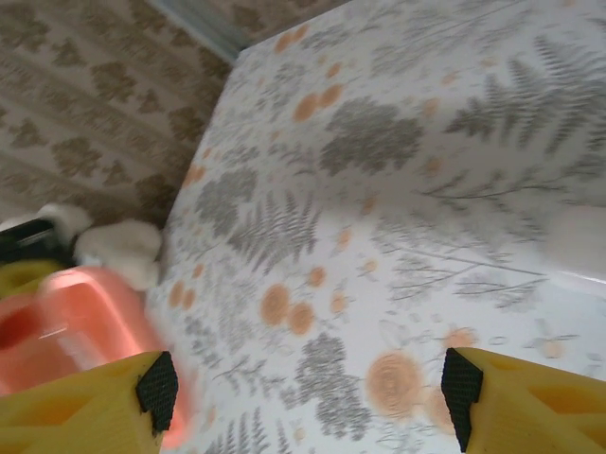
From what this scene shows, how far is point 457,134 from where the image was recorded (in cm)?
28.0

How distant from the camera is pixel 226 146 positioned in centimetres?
57.2

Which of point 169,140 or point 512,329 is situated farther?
point 169,140

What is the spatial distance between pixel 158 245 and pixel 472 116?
0.490 meters

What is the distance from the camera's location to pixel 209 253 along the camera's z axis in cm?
48.7

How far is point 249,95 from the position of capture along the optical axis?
1.909ft

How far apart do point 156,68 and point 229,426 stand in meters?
0.598

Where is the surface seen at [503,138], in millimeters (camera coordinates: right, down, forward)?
(136, -61, 253)

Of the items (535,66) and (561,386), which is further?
(535,66)

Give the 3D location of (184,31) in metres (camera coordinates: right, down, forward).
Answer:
(-0.224, -0.360, 0.676)

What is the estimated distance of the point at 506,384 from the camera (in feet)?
0.228

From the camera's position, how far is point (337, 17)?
47.2 centimetres

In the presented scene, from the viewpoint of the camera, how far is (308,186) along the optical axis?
0.389 metres

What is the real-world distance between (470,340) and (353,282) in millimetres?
102

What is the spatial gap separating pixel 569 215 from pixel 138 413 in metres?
0.216

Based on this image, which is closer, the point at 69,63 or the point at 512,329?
the point at 512,329

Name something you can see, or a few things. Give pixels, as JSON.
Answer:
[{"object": "case", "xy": [85, 322]}]

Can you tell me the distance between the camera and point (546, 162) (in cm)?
22.7
